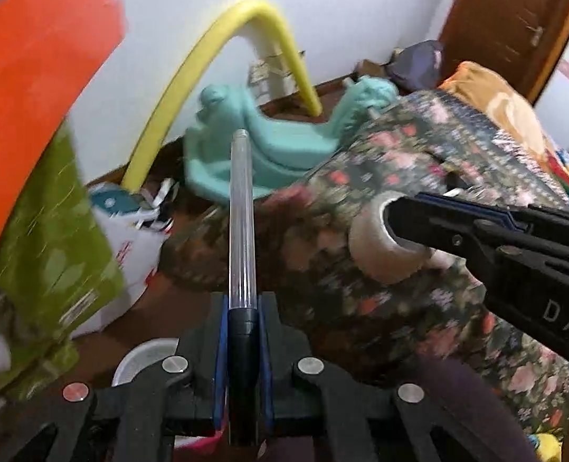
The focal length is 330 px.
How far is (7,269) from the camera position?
20.4 centimetres

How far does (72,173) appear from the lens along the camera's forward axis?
9.06 inches

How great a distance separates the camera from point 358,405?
0.214 ft

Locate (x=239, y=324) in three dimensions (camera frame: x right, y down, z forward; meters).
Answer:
(-0.014, 0.031, 0.105)

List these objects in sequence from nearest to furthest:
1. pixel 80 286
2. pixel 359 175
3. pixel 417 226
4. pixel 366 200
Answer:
pixel 417 226, pixel 80 286, pixel 366 200, pixel 359 175

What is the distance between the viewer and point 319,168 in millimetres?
412

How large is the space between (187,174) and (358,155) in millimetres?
529

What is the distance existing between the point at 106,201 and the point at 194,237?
0.473m

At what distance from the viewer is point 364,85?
80.9cm

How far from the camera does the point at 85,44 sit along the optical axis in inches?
6.34

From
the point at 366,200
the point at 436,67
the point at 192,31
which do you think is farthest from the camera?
the point at 436,67

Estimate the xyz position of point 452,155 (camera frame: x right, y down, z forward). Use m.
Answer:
(0.308, -0.131, 0.520)

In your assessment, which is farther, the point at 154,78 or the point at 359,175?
the point at 154,78

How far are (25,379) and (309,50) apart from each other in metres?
1.450

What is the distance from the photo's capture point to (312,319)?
43.1 cm

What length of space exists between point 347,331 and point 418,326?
0.320ft

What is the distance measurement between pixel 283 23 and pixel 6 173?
1025 millimetres

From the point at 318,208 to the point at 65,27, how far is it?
0.994ft

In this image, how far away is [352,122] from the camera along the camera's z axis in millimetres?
861

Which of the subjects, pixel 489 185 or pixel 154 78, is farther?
pixel 154 78

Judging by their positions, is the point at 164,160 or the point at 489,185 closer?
the point at 489,185

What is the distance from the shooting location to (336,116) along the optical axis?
35.15 inches

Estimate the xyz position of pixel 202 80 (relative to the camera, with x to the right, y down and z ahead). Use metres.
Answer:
(-0.234, -0.446, 0.863)
